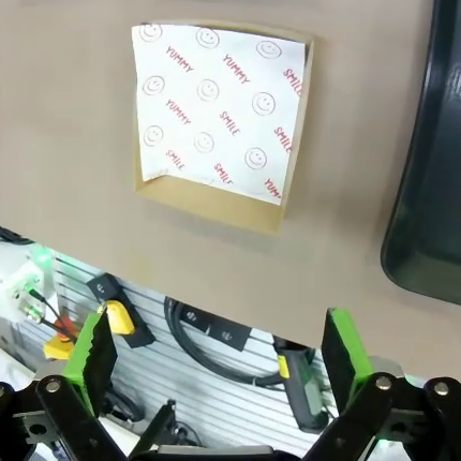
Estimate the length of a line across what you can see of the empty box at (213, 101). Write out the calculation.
Actual span ~ 14.6 cm
Opposite edges: (196, 214), (225, 24)
Span in the image = sqrt((225 - 196)**2 + (214 - 24)**2) = 192 px
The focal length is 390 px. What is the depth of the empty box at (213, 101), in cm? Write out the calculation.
Depth = focal length * actual span / span in the image = 390 * 14.6 / 192 = 29.7 cm
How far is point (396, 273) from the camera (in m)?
0.253
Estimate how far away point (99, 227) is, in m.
0.401
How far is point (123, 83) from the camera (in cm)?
32.0
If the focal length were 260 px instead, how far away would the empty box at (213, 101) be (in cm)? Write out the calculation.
Depth = focal length * actual span / span in the image = 260 * 14.6 / 192 = 19.8 cm
